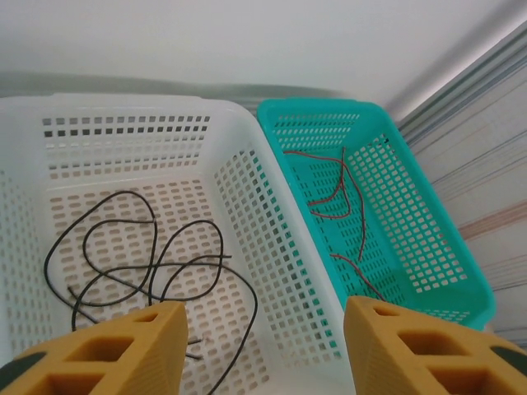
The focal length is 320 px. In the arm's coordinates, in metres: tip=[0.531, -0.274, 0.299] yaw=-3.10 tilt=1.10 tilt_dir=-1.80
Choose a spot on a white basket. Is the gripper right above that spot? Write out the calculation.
White basket: at (196, 155)
Where the gripper would land: (129, 373)
Gap right in the image ≈ 0.024 m
Gap up in the image ≈ 0.242 m
Image right, in the arm's axes = (cos(yaw), sin(yaw)) = (cos(-3.10), sin(-3.10)) = (-0.999, -0.042)
Image up, in the arm's axes = (-sin(yaw), cos(yaw)) = (0.042, -0.999)
Move = gap right * image right + gap up * image up = 0.024 * (-0.999, -0.042) + 0.242 * (0.042, -0.999) = (-0.014, -0.243) m
New position = tip + move = (0.531, -0.274) + (-0.014, -0.243) = (0.517, -0.517) m
Distance to move = sqrt((-0.014)^2 + (-0.243)^2) = 0.243 m
Lined up (within 0.02 m)? 0.243 >= 0.02, so no
